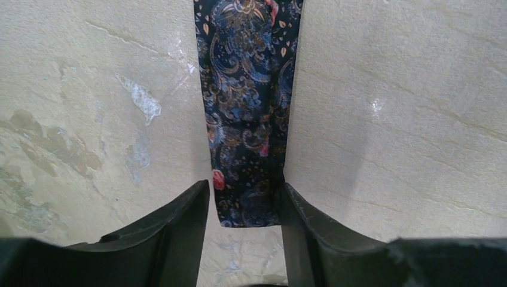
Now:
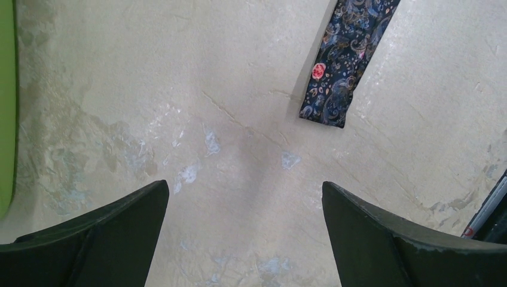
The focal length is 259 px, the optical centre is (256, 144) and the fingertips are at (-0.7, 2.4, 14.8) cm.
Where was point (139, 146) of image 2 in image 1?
[60, 137]
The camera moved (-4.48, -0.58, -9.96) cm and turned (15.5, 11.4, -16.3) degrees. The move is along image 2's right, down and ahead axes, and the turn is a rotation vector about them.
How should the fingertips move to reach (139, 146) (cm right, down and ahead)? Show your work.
Same point in image 1: (60, 137)
Lens distortion: small
With the camera's turn undone = (60, 137) rotated by (-15.5, -11.4, 16.3) degrees = (-34, 138)
Shift in x = -34 - 139 = -173 px
Pixels from centre = -34 - 256 = -290 px
Depth = (focal length * move right - pixels from centre * move ahead) / shift = (259 * (-4.48) - (-290) * (-9.96)) / (-173) = (-1160.32 - 2888.4) / (-173) = -4048.72 / (-173) = 23.4 cm
Right of the camera = (x - centre x) * depth / focal length = (139 - 256) * 23.4 / 259 = -10.6 cm
Down from the camera = (y - centre y) * depth / focal length = (146 - 144) * 23.4 / 259 = 0.2 cm
Offset = (right, down, depth) - fingertips = (-10.6, 0.2, 23.4) - (-0.7, 2.4, 14.8) = (-9.9, -2.2, 8.6) cm
Would closing now pinch that exact spot? no
